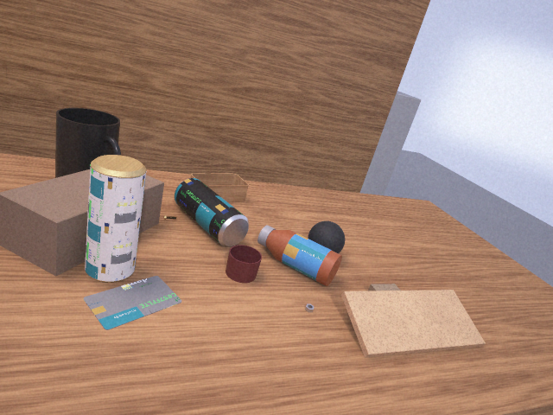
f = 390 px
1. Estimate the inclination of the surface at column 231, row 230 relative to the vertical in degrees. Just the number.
0
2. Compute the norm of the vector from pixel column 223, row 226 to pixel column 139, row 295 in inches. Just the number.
5.9
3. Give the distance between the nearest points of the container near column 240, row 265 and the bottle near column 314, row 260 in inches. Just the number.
1.4
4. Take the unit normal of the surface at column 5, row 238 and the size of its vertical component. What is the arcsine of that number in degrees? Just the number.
0
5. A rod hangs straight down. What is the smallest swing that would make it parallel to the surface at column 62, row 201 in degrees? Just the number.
90
